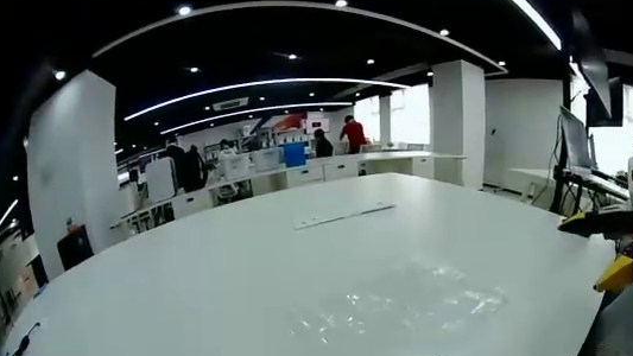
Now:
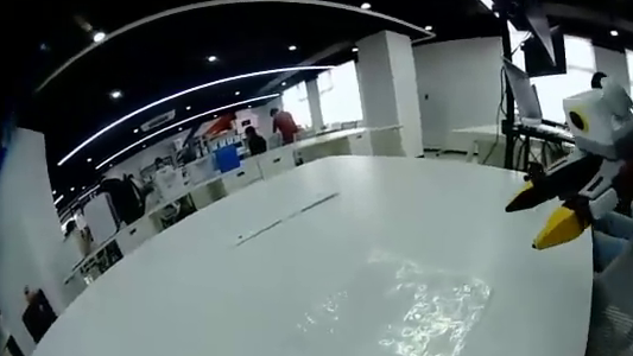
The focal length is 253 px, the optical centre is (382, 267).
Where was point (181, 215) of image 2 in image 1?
[237, 197]
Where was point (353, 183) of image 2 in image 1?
[410, 199]
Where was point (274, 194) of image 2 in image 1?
[338, 195]
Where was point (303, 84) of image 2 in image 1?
[376, 99]
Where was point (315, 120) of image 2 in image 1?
[383, 136]
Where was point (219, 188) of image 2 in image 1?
[281, 180]
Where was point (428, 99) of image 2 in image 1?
[494, 134]
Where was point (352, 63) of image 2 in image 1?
[426, 86]
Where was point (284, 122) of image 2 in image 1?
[353, 132]
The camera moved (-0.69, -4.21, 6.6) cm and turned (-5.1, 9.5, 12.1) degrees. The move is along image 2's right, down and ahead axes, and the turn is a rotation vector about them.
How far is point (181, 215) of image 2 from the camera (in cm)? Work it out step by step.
Match in image 1: (237, 197)
Lens distortion: too large to triangulate
Depth by eye ≈ 295.6 cm
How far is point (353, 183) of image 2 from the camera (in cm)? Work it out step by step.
Match in image 1: (410, 199)
Lens distortion: small
Without the rotation = (410, 199) rotated by (5.1, -9.5, -12.1) degrees = (351, 174)
Disparity in y = 174 - 183 = -9 px, too small to triangulate
Depth by eye ≈ 70.5 cm
